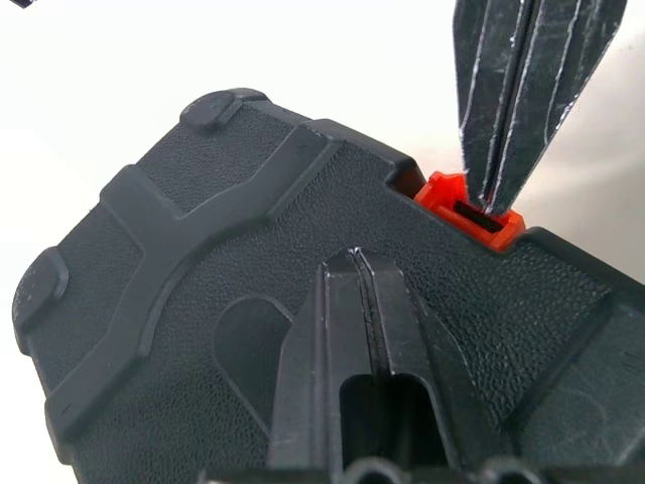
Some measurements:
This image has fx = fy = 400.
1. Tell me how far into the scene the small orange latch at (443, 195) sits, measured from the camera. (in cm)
10.8 centimeters
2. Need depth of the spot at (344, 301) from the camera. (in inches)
2.7 inches
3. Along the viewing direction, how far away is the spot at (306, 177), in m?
0.123 meters
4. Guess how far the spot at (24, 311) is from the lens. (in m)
0.158 meters
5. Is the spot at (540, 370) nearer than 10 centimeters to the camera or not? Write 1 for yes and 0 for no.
1
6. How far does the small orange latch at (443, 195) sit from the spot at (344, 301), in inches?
2.1 inches
